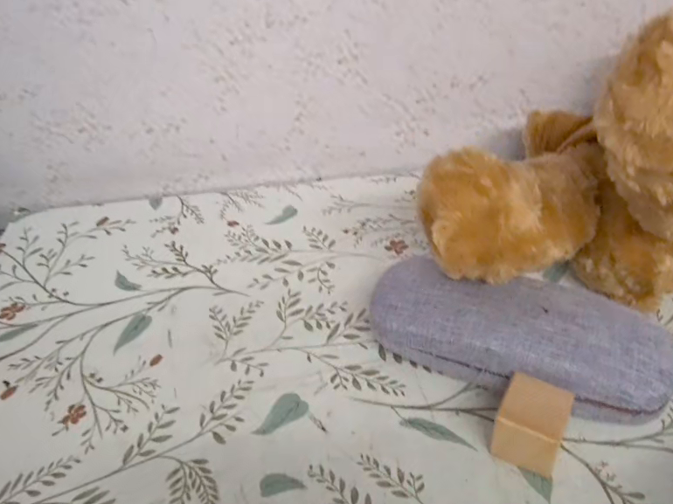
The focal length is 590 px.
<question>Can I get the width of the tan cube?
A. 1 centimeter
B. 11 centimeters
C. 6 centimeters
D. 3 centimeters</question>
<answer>D. 3 centimeters</answer>
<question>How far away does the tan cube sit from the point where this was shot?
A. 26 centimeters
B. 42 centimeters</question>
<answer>A. 26 centimeters</answer>
